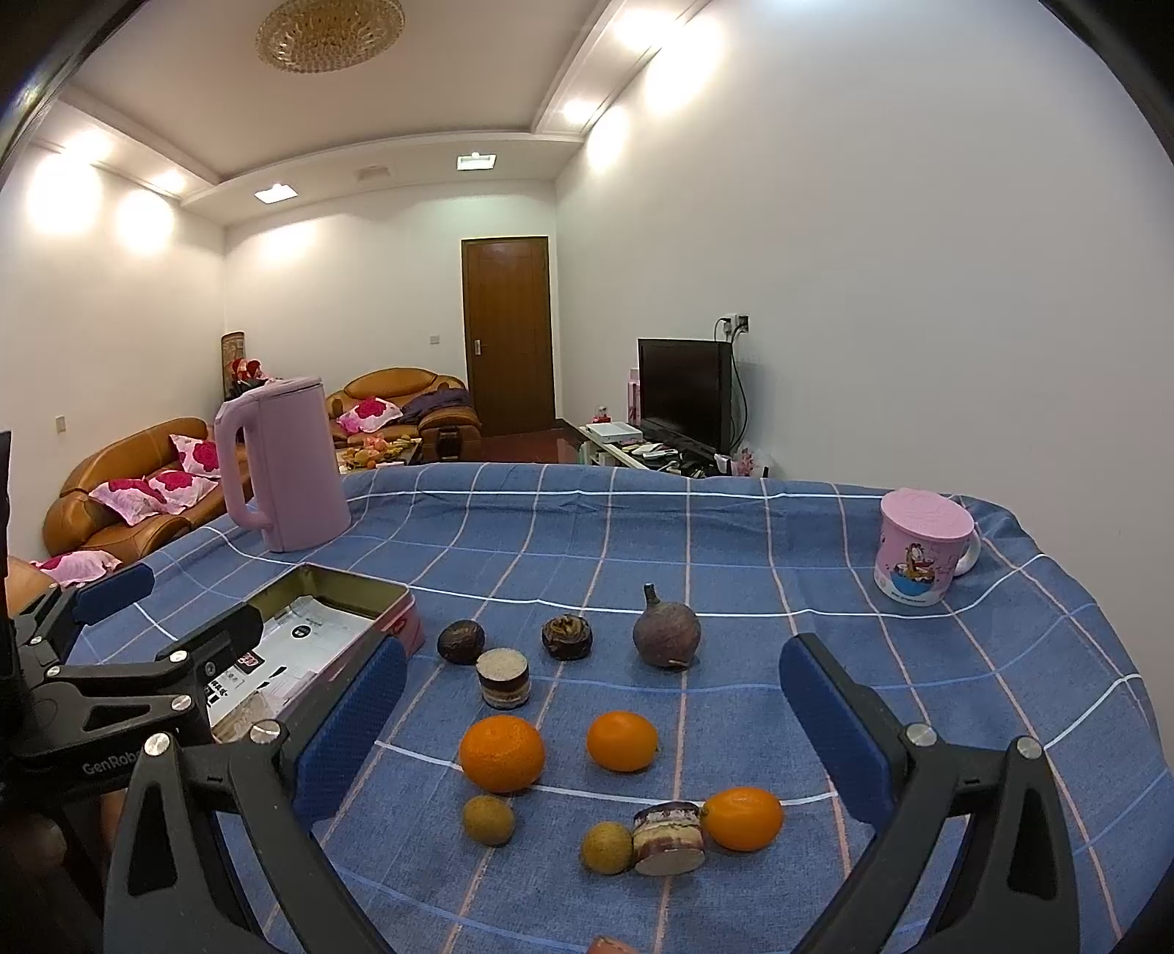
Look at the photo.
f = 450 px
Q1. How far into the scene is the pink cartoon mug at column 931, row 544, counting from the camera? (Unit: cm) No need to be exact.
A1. Approximately 32 cm

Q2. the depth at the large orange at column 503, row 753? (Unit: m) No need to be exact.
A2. Approximately 0.21 m

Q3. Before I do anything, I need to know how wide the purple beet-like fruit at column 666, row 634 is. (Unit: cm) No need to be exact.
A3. Approximately 5 cm

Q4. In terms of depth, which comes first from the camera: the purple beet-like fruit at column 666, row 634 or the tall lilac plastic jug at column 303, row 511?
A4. The purple beet-like fruit

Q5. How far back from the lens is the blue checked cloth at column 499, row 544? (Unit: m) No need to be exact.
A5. Approximately 0.51 m

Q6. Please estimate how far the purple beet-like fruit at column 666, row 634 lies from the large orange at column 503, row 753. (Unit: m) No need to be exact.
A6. Approximately 0.14 m

